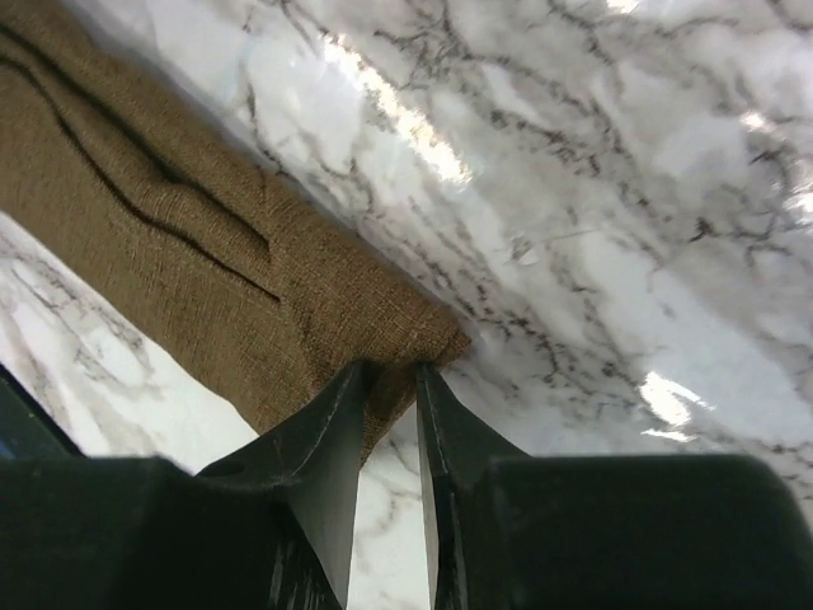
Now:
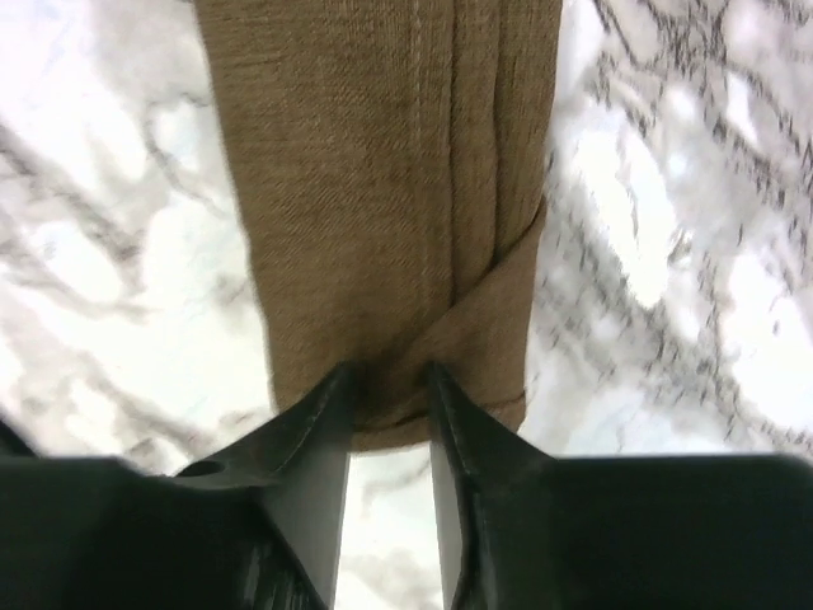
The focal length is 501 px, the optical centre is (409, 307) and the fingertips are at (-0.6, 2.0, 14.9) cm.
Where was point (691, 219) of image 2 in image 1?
[516, 213]
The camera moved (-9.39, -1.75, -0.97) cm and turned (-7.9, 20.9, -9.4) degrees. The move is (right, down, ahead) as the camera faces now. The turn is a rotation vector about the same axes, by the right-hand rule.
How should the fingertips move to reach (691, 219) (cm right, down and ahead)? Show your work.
In image 1: (516, 213)
Lens distortion: small
Corrected for the turn = (516, 213) rotated by (7.9, -20.9, 9.4) degrees = (352, 145)
Parallax in x = 352 − 691 = -339 px
Pixels from centre = 352 − 409 = -57 px
Depth = (focal length × move right − pixels from centre × move ahead) ÷ parallax = (501 × (-9.39) − (-57) × (-0.97)) ÷ (-339) = (-4704.39 − 55.29) ÷ (-339) = -4759.68 ÷ (-339) = 14.0 cm
Right of the camera = (x − centre x) × depth ÷ focal length = (691 − 409) × 14.0 ÷ 501 = 7.9 cm
Down from the camera = (y − centre y) × depth ÷ focal length = (219 − 307) × 14.0 ÷ 501 = -2.5 cm
From the fingertips = (right, down, depth) − fingertips = (7.9, -2.5, 14.0) − (-0.6, 2.0, 14.9) = (8.5, -4.5, -0.9) cm
Would the fingertips close on that exact spot? no
